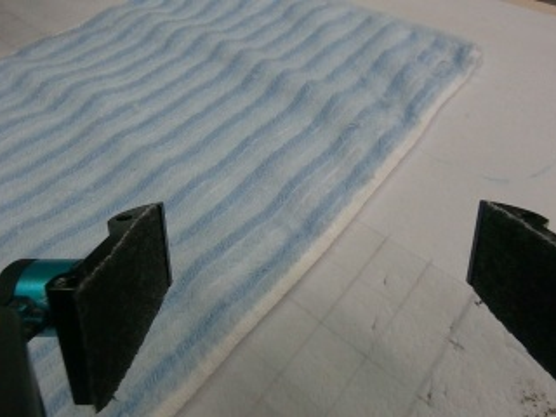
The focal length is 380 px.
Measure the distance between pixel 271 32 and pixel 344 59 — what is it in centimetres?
6.2

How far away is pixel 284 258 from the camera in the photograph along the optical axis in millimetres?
155

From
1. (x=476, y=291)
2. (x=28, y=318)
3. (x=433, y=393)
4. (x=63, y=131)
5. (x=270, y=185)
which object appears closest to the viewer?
(x=28, y=318)

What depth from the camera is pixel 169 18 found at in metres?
0.290

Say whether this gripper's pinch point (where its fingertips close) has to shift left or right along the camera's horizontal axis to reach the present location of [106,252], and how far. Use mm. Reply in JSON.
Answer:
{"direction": "left", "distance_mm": 43}

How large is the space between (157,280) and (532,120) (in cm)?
21.5

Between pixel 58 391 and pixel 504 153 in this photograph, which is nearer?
pixel 58 391

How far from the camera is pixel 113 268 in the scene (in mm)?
75

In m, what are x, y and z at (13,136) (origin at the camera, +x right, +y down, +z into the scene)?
(-0.145, -0.039, 0.205)

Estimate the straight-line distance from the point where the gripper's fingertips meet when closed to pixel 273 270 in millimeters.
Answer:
45

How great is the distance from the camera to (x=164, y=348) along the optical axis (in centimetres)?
13.3

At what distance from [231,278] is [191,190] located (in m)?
0.052

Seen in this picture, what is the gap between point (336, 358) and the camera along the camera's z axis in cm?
13.0

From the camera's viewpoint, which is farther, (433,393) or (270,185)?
(270,185)

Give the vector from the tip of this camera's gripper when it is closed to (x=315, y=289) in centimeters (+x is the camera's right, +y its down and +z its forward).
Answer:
(0.5, 2.5, 3.5)

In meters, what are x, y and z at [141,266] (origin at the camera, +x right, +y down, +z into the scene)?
(-0.032, 0.013, 0.087)

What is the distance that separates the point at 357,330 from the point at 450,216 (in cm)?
7.0

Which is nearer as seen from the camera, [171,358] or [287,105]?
[171,358]

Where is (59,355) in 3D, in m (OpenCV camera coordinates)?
(-0.072, 0.049, 0.124)

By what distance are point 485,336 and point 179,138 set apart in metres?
0.166

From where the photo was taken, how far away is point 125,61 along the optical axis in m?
0.251

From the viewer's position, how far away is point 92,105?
221 mm

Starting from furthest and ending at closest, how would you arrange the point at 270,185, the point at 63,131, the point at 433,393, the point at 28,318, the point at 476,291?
the point at 63,131 > the point at 270,185 > the point at 433,393 > the point at 476,291 > the point at 28,318

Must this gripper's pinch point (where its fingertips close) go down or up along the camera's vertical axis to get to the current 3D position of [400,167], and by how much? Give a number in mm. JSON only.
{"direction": "up", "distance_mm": 27}

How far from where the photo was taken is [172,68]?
244 millimetres

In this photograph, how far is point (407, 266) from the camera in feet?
0.499

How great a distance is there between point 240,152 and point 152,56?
116 mm
